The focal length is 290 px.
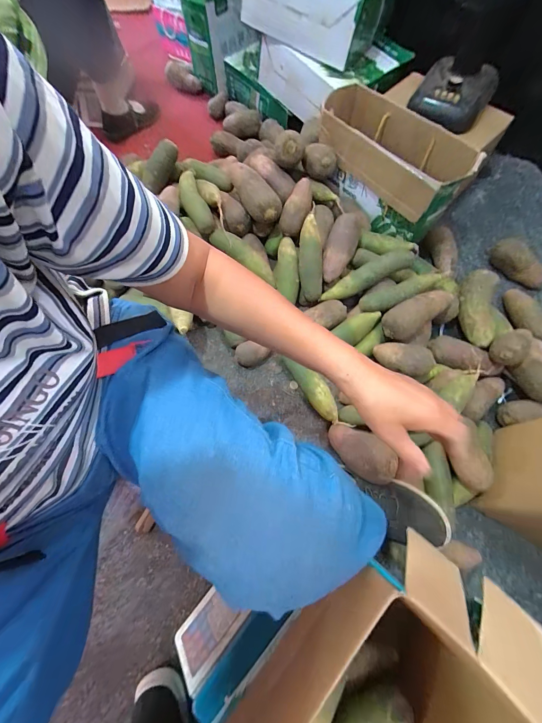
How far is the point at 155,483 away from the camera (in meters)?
0.226

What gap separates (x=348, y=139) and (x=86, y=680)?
1.212m

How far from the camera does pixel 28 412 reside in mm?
221

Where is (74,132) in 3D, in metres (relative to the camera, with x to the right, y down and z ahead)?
(-0.115, -0.134, 0.174)

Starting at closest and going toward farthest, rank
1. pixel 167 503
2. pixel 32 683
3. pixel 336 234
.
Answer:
pixel 167 503, pixel 32 683, pixel 336 234

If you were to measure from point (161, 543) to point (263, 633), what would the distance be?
0.842 ft

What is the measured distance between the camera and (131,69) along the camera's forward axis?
104.8 cm

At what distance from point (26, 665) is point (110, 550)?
357 mm

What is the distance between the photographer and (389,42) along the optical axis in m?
0.831

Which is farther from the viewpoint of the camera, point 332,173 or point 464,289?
point 332,173

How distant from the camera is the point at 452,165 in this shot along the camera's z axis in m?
0.696

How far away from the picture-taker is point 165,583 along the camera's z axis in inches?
22.11

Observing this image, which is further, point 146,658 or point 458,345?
point 458,345

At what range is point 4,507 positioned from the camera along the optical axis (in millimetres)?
243

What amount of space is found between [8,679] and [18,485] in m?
0.166

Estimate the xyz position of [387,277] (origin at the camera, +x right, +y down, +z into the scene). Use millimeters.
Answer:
(296, -214, 751)

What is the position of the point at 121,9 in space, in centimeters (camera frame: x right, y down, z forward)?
(-61.3, -143.9, 122.4)

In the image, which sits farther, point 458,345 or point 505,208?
point 505,208

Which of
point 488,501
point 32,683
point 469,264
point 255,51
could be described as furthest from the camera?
point 255,51

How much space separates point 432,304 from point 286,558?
2.046 ft

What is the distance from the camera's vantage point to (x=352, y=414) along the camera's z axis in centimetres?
65.3

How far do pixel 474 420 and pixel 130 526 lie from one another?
74.8cm

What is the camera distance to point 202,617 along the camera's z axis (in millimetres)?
516
